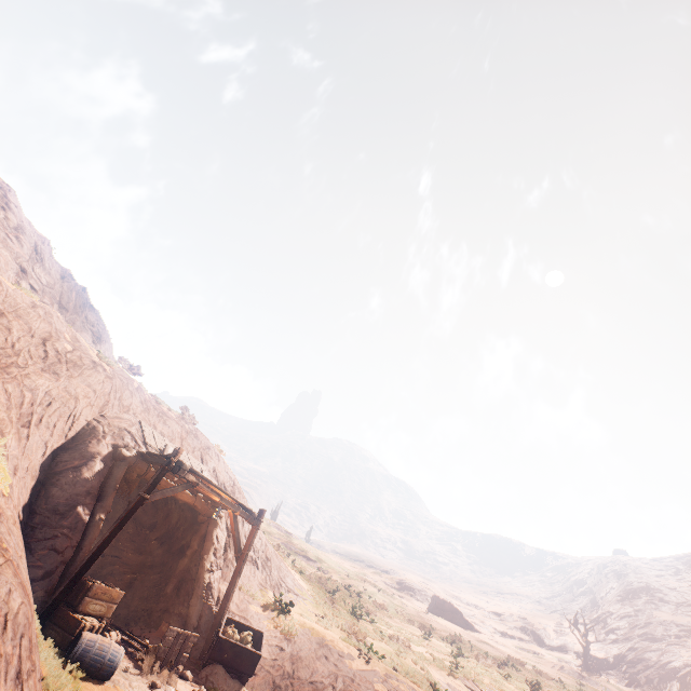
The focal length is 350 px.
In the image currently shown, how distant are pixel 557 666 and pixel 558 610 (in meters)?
36.1

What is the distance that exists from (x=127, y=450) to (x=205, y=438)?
21.6ft

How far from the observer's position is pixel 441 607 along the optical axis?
47.7 metres

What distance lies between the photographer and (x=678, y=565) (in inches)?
2645

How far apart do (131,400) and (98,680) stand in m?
9.54

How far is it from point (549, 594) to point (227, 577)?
8778 cm

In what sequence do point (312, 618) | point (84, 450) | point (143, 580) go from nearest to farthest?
1. point (84, 450)
2. point (143, 580)
3. point (312, 618)

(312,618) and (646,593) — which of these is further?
(646,593)

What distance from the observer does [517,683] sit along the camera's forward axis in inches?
820

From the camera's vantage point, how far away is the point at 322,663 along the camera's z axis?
11.6 m

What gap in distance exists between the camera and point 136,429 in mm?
13062

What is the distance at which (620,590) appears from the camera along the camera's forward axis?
204 feet

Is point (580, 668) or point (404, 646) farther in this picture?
point (580, 668)

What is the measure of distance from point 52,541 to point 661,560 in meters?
103

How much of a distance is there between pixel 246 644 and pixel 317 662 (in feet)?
8.28

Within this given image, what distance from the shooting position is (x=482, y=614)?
5806cm

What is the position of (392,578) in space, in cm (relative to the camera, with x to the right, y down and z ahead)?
(806, 3992, 5928)

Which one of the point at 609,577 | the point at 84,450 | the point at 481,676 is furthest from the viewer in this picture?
the point at 609,577

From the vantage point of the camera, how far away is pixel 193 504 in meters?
13.5

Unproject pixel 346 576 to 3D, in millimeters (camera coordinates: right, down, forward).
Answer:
(67, 28543, 42781)

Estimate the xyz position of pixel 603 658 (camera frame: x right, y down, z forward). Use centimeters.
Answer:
(3394, 4119, 4553)

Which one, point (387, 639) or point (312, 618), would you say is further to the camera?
point (387, 639)

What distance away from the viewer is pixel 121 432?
1223cm
